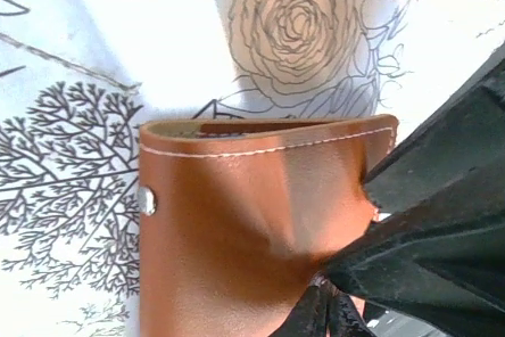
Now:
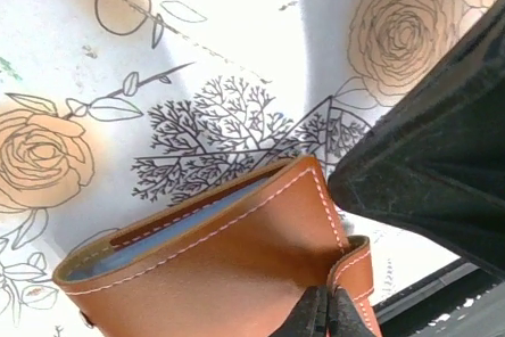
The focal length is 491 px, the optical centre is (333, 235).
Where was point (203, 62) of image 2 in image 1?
[32, 66]
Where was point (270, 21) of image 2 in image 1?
[120, 10]
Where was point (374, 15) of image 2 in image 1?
[258, 0]
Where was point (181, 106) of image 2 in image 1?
[11, 125]
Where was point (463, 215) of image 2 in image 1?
moved
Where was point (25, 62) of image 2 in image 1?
out of view
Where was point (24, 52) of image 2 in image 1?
out of view
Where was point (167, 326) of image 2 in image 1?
out of view
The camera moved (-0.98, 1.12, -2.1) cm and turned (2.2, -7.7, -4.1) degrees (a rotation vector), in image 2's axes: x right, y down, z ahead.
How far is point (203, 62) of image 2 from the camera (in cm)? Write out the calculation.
In image 1: (32, 66)
Lens distortion: small
Corrected for the turn = (32, 66) rotated by (-2.2, 7.7, 4.1) degrees = (130, 80)
Shift in x = 130 - 203 = -73 px
Pixels from centre = 130 - 333 = -203 px
Depth = (focal length · move right - pixels from centre · move ahead) / shift = (491 · (-0.98) - (-203) · (-2.1)) / (-73) = (-481.18 - 426.3) / (-73) = -907.48 / (-73) = 12.4 cm
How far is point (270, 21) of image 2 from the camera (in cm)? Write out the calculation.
In image 1: (120, 10)
Lens distortion: small
Corrected for the turn = (120, 10) rotated by (-2.2, 7.7, 4.1) degrees = (212, 30)
Shift in x = 212 - 270 = -58 px
Pixels from centre = 212 - 333 = -121 px
Depth = (focal length · move right - pixels from centre · move ahead) / shift = (491 · (-0.98) - (-121) · (-2.1)) / (-58) = (-481.18 - 254.1) / (-58) = -735.28 / (-58) = 12.7 cm
